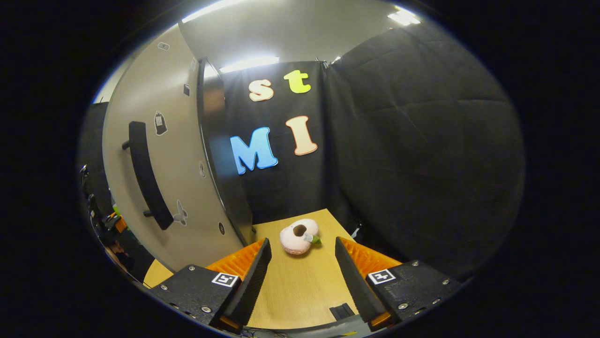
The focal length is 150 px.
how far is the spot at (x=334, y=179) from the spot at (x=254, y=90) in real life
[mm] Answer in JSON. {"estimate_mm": 989}
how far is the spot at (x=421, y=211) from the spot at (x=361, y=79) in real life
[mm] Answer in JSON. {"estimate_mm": 928}
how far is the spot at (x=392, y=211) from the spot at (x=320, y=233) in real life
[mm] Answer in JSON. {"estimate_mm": 430}
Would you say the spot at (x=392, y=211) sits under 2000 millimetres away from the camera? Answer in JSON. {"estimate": true}
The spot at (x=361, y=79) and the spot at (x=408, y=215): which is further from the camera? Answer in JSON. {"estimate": "spot at (x=361, y=79)"}
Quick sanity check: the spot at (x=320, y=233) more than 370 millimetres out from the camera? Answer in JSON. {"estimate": true}
